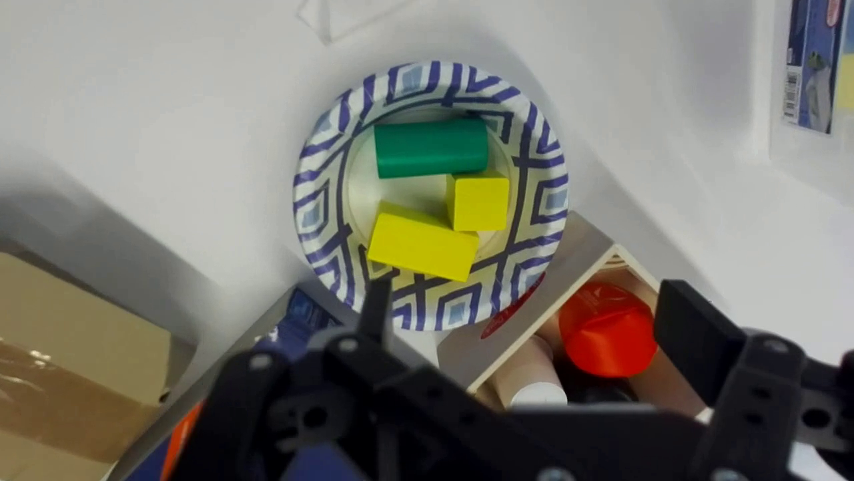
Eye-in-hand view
- What 3D move in camera directions (left/right, up/down, forward/back) takes the longer yellow block at [423, 245] to the position of the square yellow block at [480, 203]?
- right by 32 mm / up by 24 mm / back by 7 mm
- In the robot's view, is the green cylinder narrower than 58 mm? Answer yes or no.
- yes
- Would the longer yellow block at [423, 245] be too wide to fit between fingers spread 20 mm apart? Answer yes or no.
- yes
- From this view, does the square yellow block at [480, 203] appear narrower than 80 mm? Answer yes or no.
- yes
- Is the plate at [314, 207] to the left or right of the square yellow block at [480, 203] in the image?
- left
- To head to the green cylinder, should the longer yellow block at [423, 245] move down or up in the image?
- up
